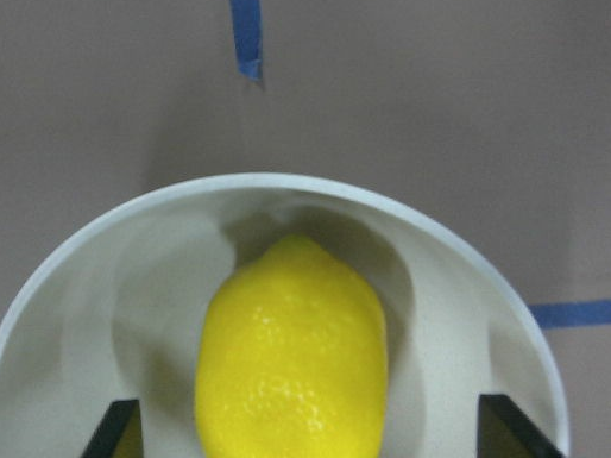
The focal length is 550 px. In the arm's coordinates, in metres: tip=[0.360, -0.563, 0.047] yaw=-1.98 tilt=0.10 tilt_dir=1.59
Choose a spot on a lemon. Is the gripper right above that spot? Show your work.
Lemon: at (291, 372)
Where the gripper would land: (305, 409)
Gap right in the picture ≈ -0.004 m
Gap up in the picture ≈ 0.014 m
Picture right, in the arm's axes = (cos(yaw), sin(yaw)) = (cos(-1.98), sin(-1.98)) = (-0.398, -0.917)
Picture up, in the arm's axes = (-sin(yaw), cos(yaw)) = (0.917, -0.398)
Move = gap right · picture right + gap up · picture up = -0.004 · (-0.398, -0.917) + 0.014 · (0.917, -0.398) = (0.014, -0.002) m
Target = tip + move = (0.360, -0.563) + (0.014, -0.002) = (0.374, -0.565) m
Length of the move = √(0.014² + (-0.002)²) = 0.014 m
Lined up (within 0.02 m)? 0.014 < 0.02, so yes
